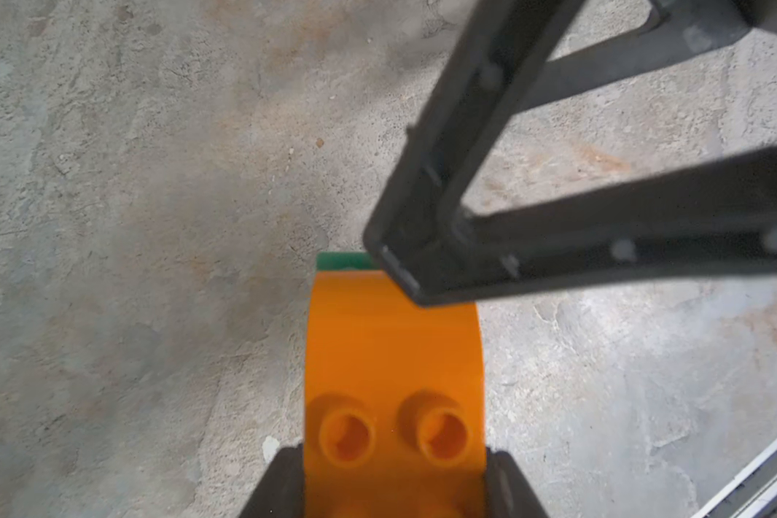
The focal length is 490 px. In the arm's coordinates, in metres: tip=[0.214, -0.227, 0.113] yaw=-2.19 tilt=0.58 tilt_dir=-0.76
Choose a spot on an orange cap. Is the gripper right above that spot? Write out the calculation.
Orange cap: at (392, 397)
Where the gripper would land: (402, 470)
Error right in the image ≈ -0.003 m
Error up in the image ≈ 0.018 m
Image right, in the arm's axes = (cos(yaw), sin(yaw)) = (cos(-2.19), sin(-2.19)) = (-0.580, -0.814)
Image up, in the arm's axes = (-sin(yaw), cos(yaw)) = (0.814, -0.580)
Move = error right · image right + error up · image up = -0.003 · (-0.580, -0.814) + 0.018 · (0.814, -0.580) = (0.016, -0.008) m
Target = tip + move = (0.214, -0.227) + (0.016, -0.008) = (0.230, -0.235) m
Distance to move = √(0.016² + (-0.008)²) = 0.018 m
Lined up (within 0.02 m)? 0.018 < 0.02, so yes
